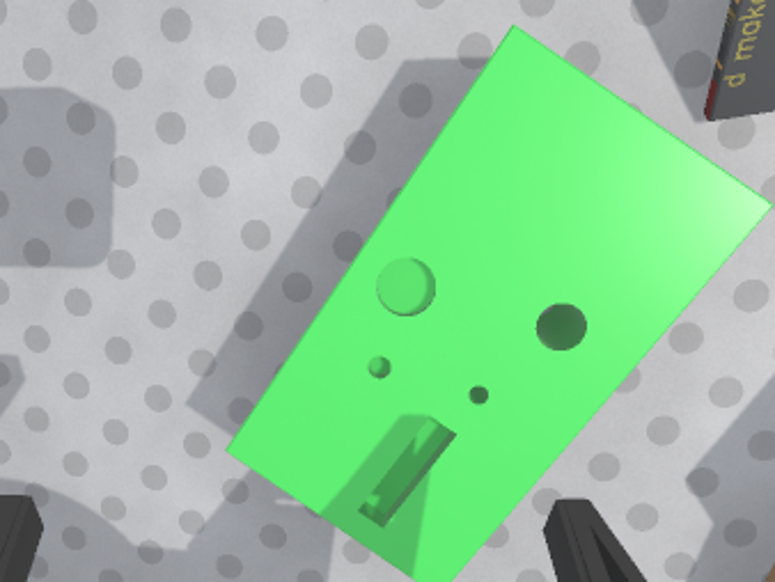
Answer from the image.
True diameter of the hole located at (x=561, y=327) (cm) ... 1
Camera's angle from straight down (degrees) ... 10
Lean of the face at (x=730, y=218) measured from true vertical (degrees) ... 90
